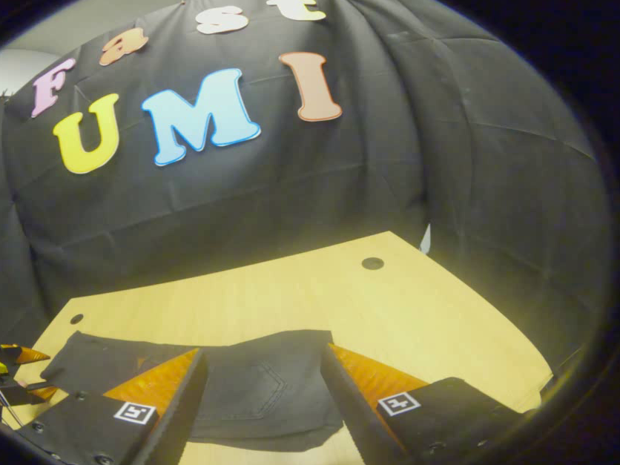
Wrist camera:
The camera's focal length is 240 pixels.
Straight-line distance, the surface at (x=152, y=260) to the surface at (x=291, y=81): 83.4 cm.
The depth of the surface at (x=157, y=77) is 50.7 cm.
The camera is separated from the surface at (x=184, y=152) by 61.4 cm.
Between the surface at (x=319, y=266) and the surface at (x=206, y=314), the one that comes first in depth is the surface at (x=206, y=314).
